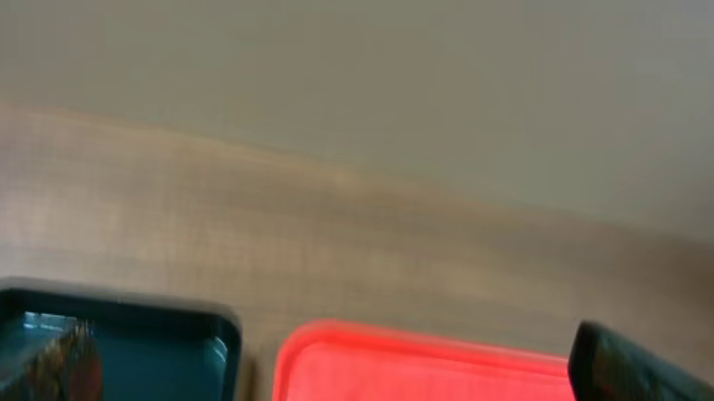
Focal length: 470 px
Camera-to-black tray at (147,371) range (cm)?
34.4 centimeters
Using depth, how far is the black tray at (147,371) from the spot at pixel (304,301) (cm)?
14.6 centimeters
How far apart, point to point, are the spot at pixel (435,23) and the spot at pixel (147,64) (cm)?
31.3 centimeters
Tell me which of the spot at pixel (304,301) and the spot at pixel (186,73) sits nearer to the lens.
the spot at pixel (304,301)
How far away does the spot at pixel (147,64) sit from the point where this was shot (cm)?
49.8 centimeters
